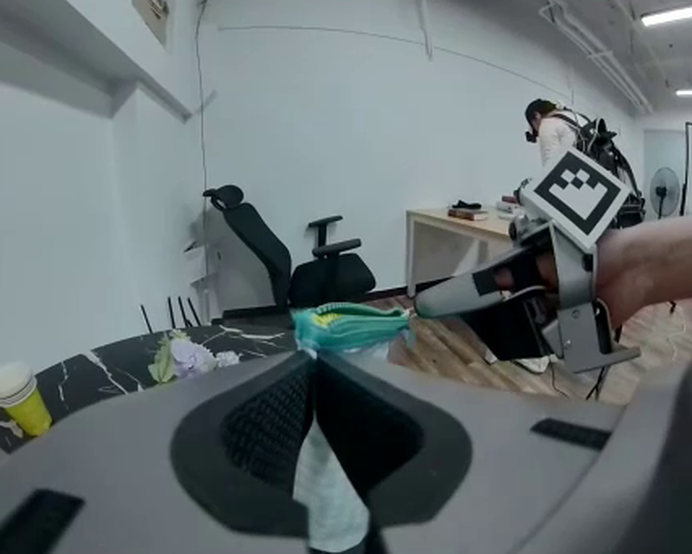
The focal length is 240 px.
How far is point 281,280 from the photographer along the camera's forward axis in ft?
4.39

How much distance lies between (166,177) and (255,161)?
0.63 metres

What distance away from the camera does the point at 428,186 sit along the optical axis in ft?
6.22

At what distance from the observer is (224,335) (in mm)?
487

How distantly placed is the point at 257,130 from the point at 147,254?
3.446 ft

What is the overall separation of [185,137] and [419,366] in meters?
1.96

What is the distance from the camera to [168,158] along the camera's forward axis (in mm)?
910

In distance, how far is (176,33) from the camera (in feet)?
2.16

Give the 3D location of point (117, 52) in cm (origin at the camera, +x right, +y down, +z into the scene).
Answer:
(-65.2, -63.2, 33.5)

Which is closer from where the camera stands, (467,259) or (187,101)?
(187,101)

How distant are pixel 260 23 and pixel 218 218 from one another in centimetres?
139.9

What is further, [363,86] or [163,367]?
[363,86]

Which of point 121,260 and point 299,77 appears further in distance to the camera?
point 299,77

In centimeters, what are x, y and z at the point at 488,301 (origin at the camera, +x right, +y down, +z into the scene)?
(10.8, 2.1, 18.1)

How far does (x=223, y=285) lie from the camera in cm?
162.2

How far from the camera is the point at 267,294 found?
5.832ft

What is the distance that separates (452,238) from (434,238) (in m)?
0.21

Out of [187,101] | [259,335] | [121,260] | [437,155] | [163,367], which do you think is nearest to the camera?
[163,367]

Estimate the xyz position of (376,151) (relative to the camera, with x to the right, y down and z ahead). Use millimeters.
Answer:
(240, -899, 1642)

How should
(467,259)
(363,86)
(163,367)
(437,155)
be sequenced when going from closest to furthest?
(163,367)
(363,86)
(437,155)
(467,259)

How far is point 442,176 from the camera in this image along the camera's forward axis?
1912 mm

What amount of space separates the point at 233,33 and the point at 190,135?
77.7 centimetres

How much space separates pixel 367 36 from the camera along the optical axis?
128.6cm
